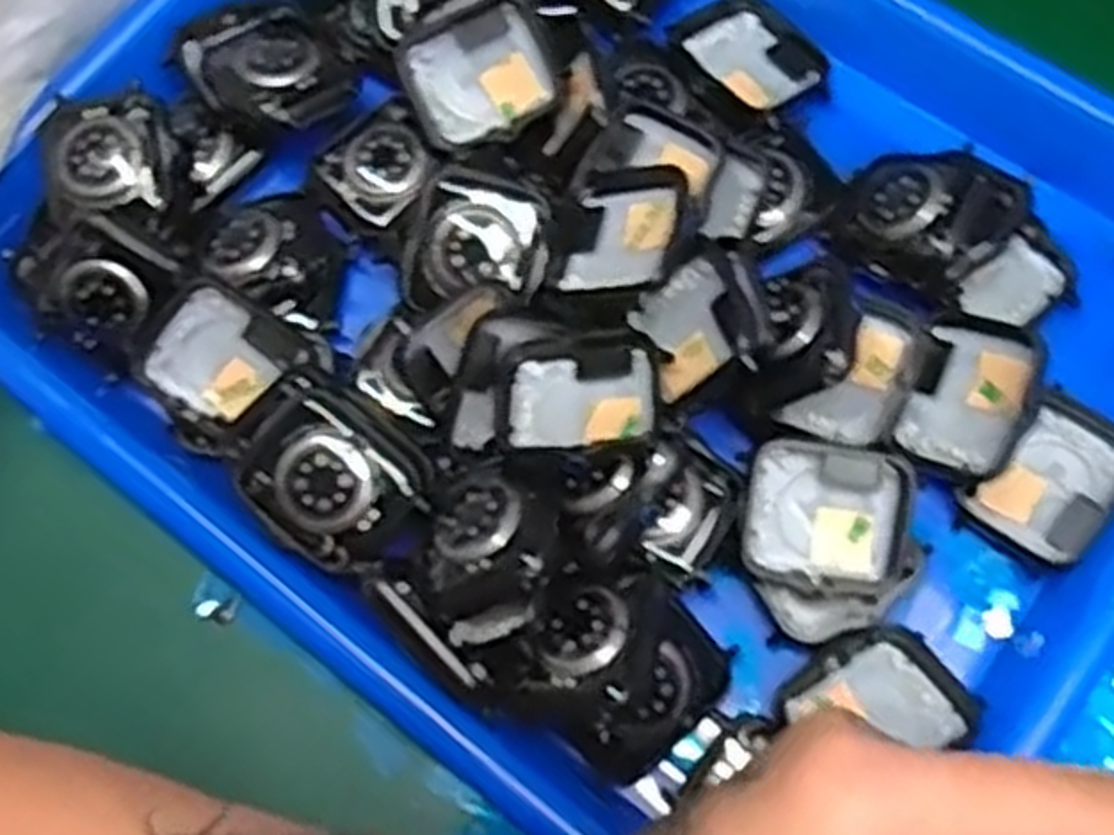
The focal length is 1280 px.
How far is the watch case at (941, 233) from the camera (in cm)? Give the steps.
Edge pixels: (828, 217), (1031, 217)
True span ≈ 5.6 cm
Span in the image = 1031 − 828 = 203 px
Distance from the camera = focal length × true span ÷ span in the image = 1280 × 5.6 ÷ 203 = 35.3 cm
